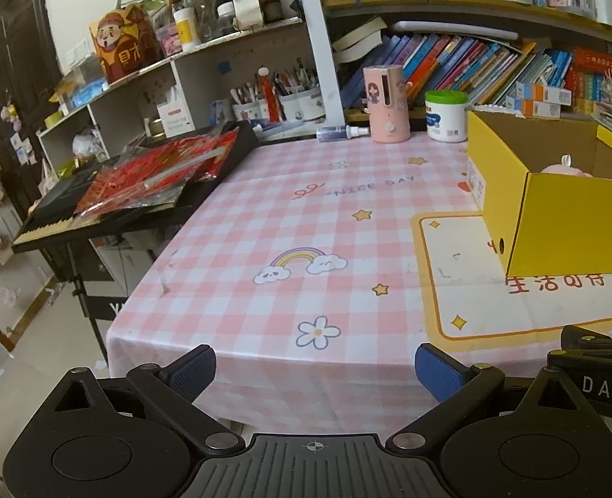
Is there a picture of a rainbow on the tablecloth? Yes, a rainbow with a cloud at each end is printed on the tablecloth.
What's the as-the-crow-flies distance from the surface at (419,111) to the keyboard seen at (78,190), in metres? Around 1.001 meters.
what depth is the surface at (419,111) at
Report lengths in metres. Around 0.681 meters.
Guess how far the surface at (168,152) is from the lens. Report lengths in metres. Estimated at 0.725 meters.
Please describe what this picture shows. The picture shows a table covered with a pink and white checked cloth, with a yellow box on the right, shelves of books and stationery behind it, a keyboard instrument on a stand to the left, and black gripper fingers in the foreground.
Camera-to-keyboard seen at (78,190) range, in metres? Maybe 0.818 meters.
